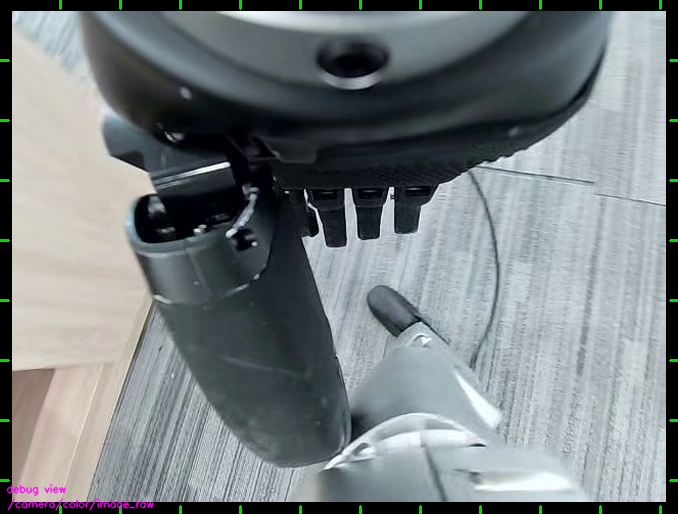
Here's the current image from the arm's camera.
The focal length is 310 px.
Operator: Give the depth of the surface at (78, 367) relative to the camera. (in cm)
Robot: About 61.3 cm.
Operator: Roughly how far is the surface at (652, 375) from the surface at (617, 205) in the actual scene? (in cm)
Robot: About 31.8 cm.
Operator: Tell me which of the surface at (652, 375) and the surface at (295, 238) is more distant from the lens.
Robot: The surface at (652, 375).
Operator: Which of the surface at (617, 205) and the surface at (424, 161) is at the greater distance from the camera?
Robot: The surface at (617, 205).
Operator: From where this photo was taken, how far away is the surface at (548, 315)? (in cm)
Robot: About 57.9 cm.
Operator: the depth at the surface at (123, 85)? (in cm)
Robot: About 5.0 cm.
